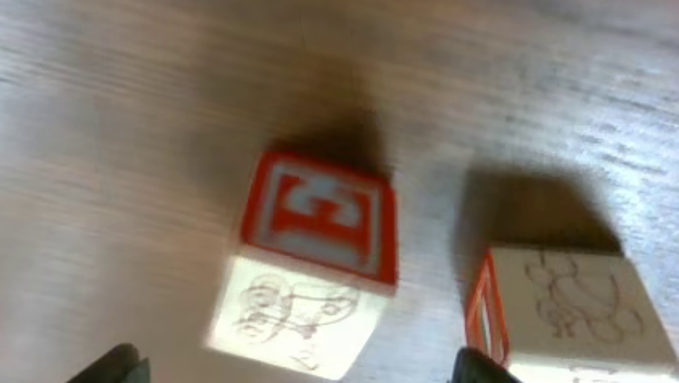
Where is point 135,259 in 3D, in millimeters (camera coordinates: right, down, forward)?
(-53, 18, 132)

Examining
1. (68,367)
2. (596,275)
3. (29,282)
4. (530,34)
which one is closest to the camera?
(530,34)

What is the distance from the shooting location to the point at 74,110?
10.3 centimetres

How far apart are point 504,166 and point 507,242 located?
0.071 feet

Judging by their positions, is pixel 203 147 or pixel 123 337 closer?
pixel 203 147

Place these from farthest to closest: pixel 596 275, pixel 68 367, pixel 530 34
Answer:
1. pixel 68 367
2. pixel 596 275
3. pixel 530 34

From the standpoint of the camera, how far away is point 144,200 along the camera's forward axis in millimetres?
119

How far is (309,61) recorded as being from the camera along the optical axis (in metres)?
0.093

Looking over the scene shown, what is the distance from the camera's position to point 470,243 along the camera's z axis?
4.74 inches

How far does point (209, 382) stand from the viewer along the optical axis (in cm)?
17.0

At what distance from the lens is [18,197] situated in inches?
4.74

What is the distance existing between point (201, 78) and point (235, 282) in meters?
0.039

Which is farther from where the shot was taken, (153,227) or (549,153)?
(153,227)

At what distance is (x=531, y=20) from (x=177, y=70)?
6.2 centimetres

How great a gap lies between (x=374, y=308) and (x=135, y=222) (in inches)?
2.64

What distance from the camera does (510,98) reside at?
0.096 metres

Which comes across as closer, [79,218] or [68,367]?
[79,218]

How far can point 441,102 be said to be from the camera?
0.097 metres

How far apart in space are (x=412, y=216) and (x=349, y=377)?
0.070m

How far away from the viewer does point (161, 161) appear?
0.111m

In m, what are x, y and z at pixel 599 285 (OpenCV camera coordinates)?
(0.052, 0.019, 0.110)

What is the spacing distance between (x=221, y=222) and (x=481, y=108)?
0.063 m

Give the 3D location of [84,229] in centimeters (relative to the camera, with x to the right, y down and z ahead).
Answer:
(-6.4, 1.0, 12.6)
